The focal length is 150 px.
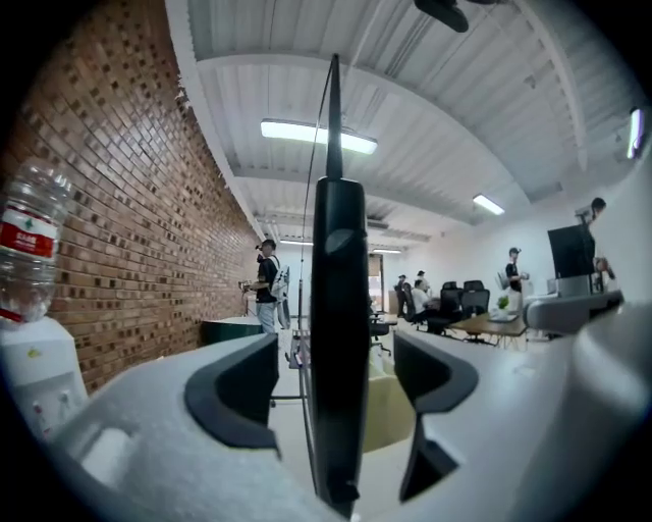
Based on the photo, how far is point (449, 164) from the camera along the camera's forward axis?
61.77 inches

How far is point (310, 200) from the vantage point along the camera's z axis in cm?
277.8

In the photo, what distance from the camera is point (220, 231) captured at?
169.1 centimetres

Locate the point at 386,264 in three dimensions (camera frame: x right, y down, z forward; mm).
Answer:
(1638, 138, 4191)

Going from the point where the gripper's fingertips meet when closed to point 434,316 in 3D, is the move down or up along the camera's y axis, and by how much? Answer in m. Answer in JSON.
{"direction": "down", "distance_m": 0.887}

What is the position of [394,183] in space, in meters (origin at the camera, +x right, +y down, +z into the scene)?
(1.034, -1.202, 2.157)

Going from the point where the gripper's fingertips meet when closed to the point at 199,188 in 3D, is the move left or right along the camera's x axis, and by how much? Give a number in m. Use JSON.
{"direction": "left", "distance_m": 1.208}

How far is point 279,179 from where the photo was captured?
6.555 feet

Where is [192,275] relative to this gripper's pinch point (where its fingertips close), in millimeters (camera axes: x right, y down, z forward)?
(-1275, 96, 1040)

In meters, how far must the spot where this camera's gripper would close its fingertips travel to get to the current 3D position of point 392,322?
3.55

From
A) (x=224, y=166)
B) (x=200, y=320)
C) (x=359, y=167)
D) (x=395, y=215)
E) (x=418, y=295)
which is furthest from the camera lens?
(x=395, y=215)

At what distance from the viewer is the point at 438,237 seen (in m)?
3.74

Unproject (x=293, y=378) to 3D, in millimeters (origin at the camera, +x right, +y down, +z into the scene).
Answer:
(-356, 1223, 1329)

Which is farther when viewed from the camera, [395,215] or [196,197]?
[395,215]

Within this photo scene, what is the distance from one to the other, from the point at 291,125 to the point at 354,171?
1.20 metres

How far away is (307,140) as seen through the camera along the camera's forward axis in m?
1.15

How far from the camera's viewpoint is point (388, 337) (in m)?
2.62

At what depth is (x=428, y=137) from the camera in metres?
1.27

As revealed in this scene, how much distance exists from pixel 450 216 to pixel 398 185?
57.98 inches

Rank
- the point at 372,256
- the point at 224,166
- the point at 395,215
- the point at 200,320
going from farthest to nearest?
the point at 372,256 → the point at 395,215 → the point at 224,166 → the point at 200,320

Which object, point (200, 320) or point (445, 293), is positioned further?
point (445, 293)

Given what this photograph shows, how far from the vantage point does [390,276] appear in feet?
13.82

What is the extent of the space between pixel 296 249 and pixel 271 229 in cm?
79.3

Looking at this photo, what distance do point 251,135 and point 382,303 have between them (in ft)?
14.95

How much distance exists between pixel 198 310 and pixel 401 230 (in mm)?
4424

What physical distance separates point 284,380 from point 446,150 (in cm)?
317.8
